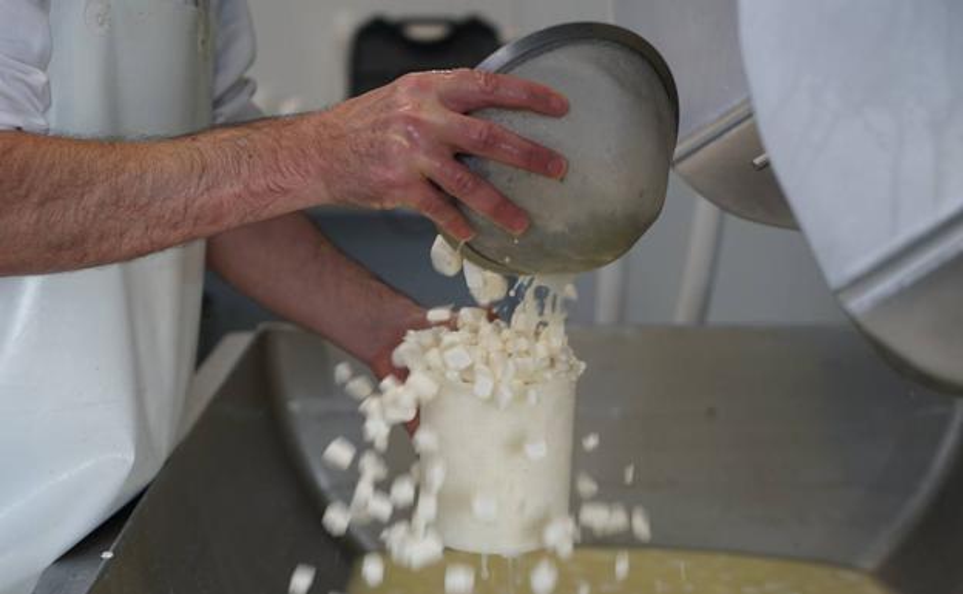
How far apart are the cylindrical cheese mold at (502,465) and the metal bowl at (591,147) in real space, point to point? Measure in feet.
1.1
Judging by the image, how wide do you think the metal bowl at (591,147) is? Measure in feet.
0.6
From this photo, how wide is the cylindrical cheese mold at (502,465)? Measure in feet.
0.4
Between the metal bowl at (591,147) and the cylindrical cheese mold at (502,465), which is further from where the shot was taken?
cylindrical cheese mold
